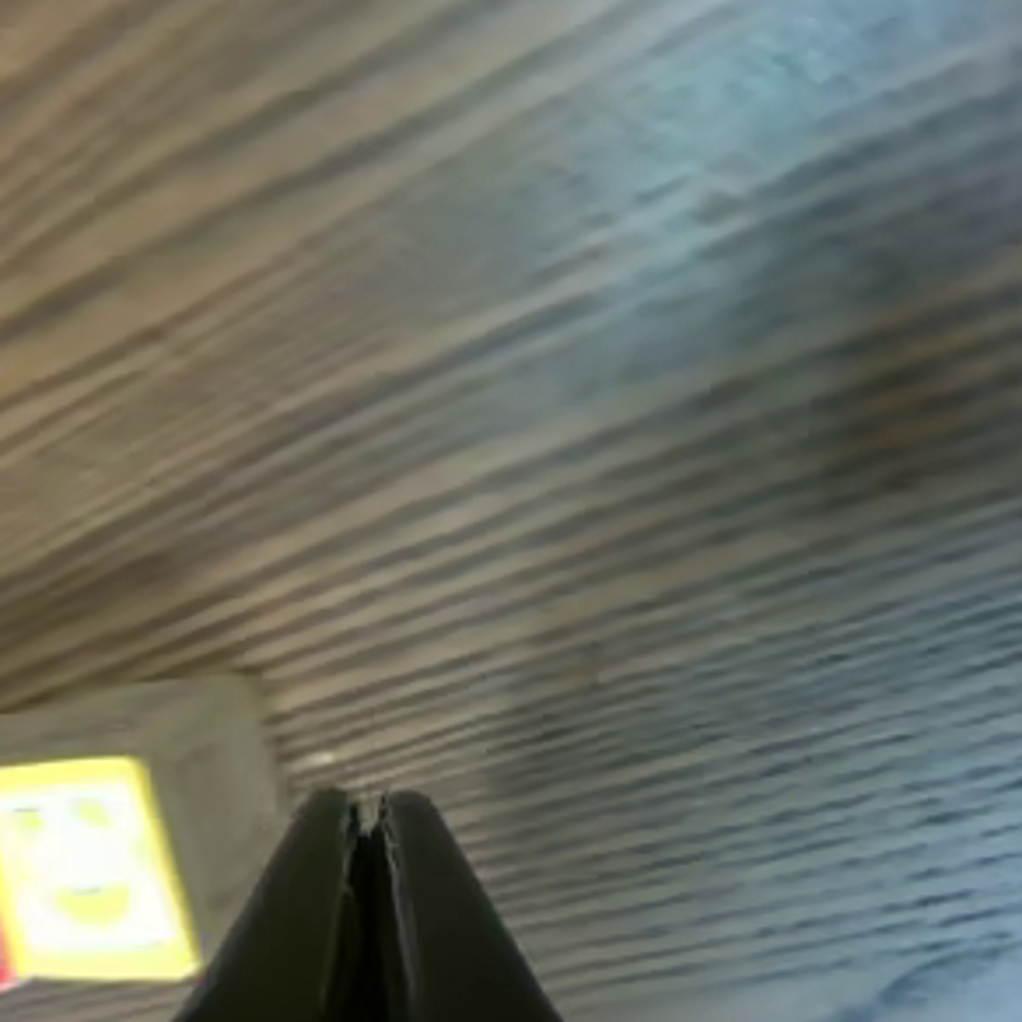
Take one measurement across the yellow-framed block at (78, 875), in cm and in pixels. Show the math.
True size: about 2.9 cm
Edges: (47, 765), (107, 977)
Size in pixels = sqrt((107 - 47)^2 + (977 - 765)^2) = 220 px
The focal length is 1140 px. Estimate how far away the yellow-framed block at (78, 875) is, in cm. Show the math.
Depth = focal length * true size / size in pixels = 1140 * 2.9 / 220 = 15.0 cm
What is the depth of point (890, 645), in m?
0.131
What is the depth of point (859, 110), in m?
0.124
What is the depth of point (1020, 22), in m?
0.116
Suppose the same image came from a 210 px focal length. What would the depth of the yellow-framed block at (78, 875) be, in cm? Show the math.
Depth = focal length * true size / size in pixels = 210 * 2.9 / 220 = 2.8 cm
